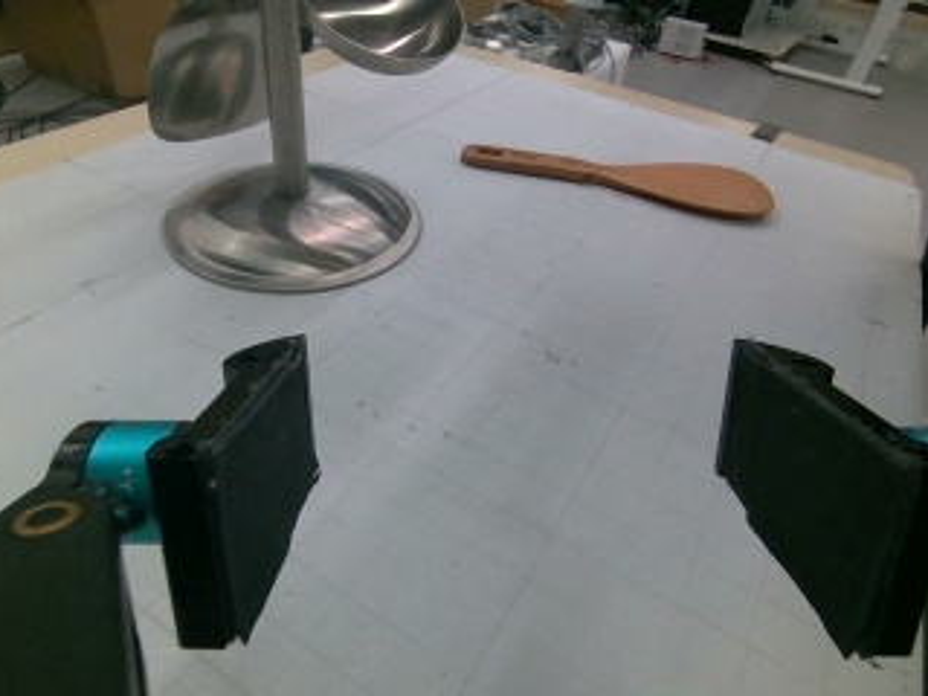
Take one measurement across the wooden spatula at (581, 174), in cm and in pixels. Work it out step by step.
Physical size ≈ 22.1 cm
Endpoints: (461, 159), (772, 198)
Apparent size = √((772 − 461)² + (198 − 159)²) = 313 px
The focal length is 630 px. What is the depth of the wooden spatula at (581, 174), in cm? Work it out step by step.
Distance from the camera = focal length × physical size ÷ apparent size = 630 × 22.1 ÷ 313 = 44.5 cm
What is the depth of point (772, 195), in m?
0.467
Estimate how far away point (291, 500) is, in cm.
8.9
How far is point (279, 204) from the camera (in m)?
0.372
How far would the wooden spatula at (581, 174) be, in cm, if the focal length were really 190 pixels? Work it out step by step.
Distance from the camera = focal length × physical size ÷ apparent size = 190 × 22.1 ÷ 313 = 13.4 cm
